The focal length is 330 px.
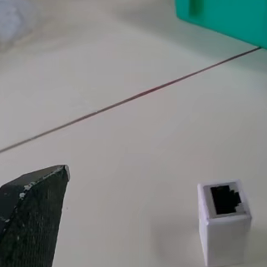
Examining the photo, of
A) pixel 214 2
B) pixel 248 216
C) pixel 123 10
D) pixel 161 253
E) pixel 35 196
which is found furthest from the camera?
pixel 123 10

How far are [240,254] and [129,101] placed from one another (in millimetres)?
144

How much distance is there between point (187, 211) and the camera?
0.160 meters

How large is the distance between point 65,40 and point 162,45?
0.329 feet

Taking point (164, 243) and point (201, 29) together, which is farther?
point (201, 29)

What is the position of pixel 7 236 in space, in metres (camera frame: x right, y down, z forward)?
(-0.024, 0.020, 0.063)

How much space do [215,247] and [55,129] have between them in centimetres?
14.4

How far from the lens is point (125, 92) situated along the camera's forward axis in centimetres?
25.3

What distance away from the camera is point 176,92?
9.67 inches

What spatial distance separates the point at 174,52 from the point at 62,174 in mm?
214

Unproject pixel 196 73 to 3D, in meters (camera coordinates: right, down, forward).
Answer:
(0.051, -0.048, 0.264)

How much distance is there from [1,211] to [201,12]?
27.1 centimetres

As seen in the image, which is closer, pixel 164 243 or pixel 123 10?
pixel 164 243

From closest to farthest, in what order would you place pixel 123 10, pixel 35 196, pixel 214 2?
pixel 35 196, pixel 214 2, pixel 123 10

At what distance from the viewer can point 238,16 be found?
25.9 cm

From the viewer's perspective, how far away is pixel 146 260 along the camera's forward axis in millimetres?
144

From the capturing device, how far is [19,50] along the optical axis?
33.3 centimetres

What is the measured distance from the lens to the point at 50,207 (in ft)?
0.285

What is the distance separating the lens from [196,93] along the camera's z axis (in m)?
0.241

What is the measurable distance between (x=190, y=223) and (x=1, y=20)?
0.907ft

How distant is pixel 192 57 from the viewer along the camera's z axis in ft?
0.916

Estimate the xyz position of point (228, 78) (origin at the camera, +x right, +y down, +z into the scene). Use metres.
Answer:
(0.073, -0.042, 0.251)

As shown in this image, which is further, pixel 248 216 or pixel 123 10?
pixel 123 10
